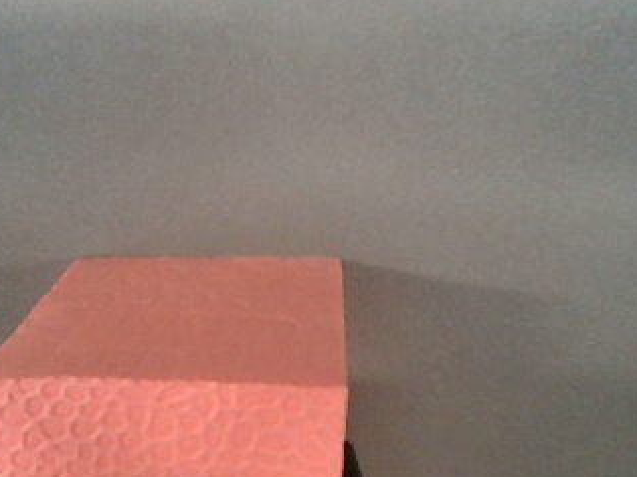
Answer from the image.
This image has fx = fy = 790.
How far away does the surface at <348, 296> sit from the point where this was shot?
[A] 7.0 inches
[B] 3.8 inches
[A] 7.0 inches
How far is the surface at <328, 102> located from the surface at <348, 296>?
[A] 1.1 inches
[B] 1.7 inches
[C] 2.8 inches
[B] 1.7 inches
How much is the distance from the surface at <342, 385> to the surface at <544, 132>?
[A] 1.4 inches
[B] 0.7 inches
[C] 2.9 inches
[C] 2.9 inches
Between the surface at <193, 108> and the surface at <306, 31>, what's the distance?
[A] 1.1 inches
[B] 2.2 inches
[A] 1.1 inches
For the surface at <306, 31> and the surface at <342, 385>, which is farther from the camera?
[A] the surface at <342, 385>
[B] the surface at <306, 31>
[B] the surface at <306, 31>
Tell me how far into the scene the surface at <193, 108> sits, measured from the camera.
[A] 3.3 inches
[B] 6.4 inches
[B] 6.4 inches
